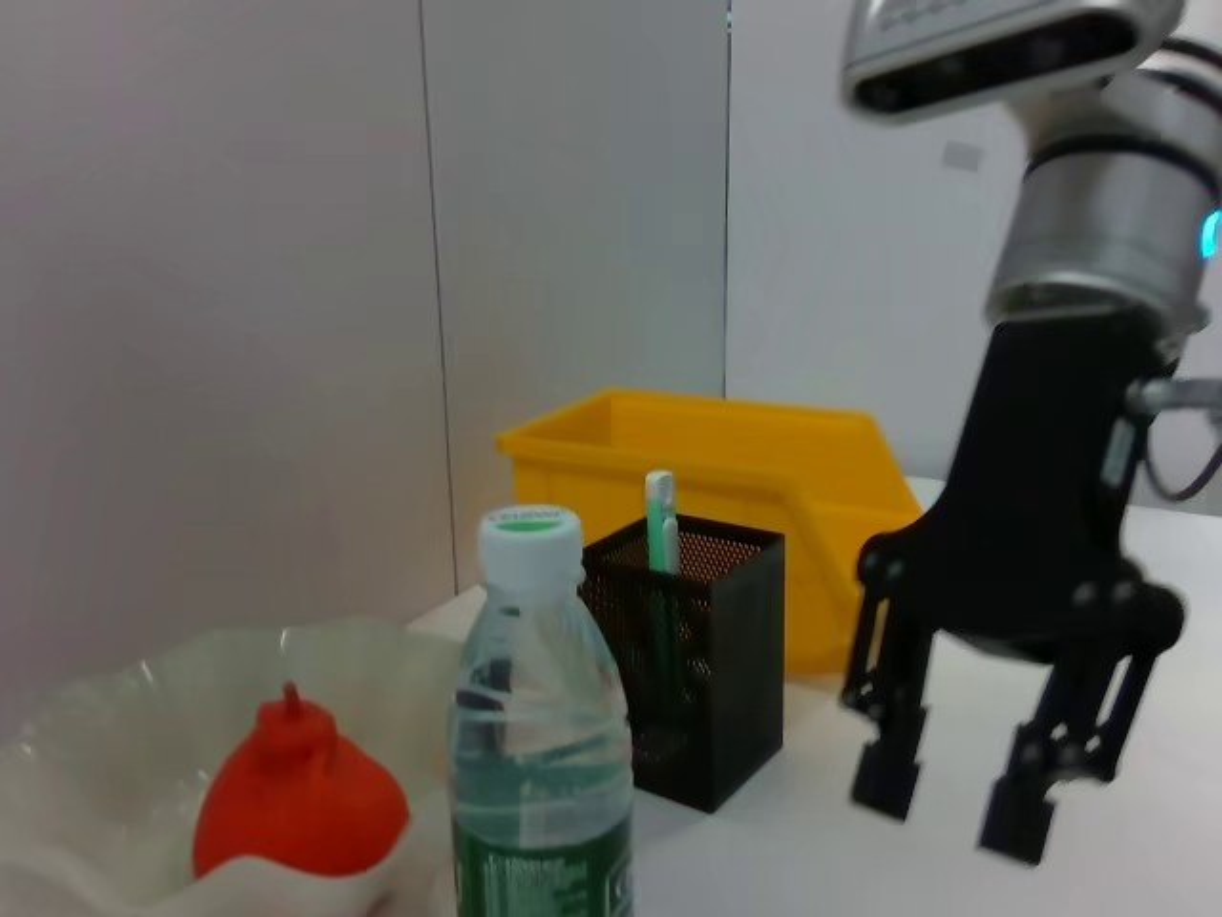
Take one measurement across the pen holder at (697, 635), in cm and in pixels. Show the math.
Actual size ≈ 13.5 cm
Edge pixels: (682, 516), (682, 803)
Apparent size = 803 - 516 = 287 px
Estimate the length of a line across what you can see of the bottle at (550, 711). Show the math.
Actual size ≈ 5.4 cm
Edge pixels: (451, 711), (625, 711)
Apparent size = 625 - 451 = 174 px
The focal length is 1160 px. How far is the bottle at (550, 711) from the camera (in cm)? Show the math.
Depth = focal length · actual size / apparent size = 1160 · 5.4 / 174 = 36.0 cm
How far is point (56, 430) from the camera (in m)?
0.501
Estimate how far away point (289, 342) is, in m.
0.609
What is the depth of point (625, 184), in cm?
88.0
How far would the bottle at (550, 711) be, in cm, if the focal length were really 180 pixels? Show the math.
Depth = focal length · actual size / apparent size = 180 · 5.4 / 174 = 5.6 cm
